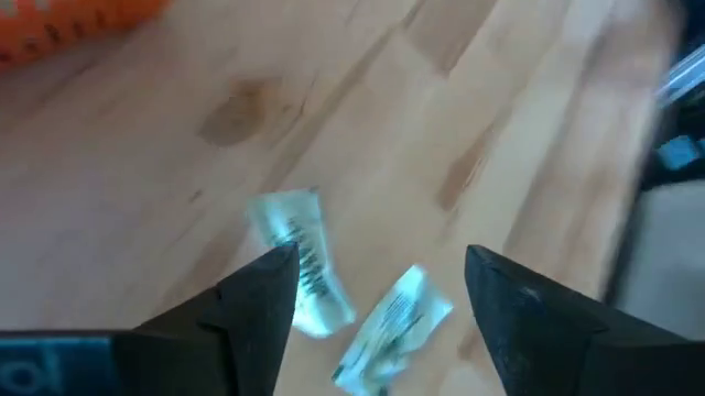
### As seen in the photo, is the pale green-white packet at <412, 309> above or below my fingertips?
below

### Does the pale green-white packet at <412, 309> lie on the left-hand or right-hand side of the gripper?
right

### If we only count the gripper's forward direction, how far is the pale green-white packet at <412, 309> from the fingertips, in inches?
about 1.7in

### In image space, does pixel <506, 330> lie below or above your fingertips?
below

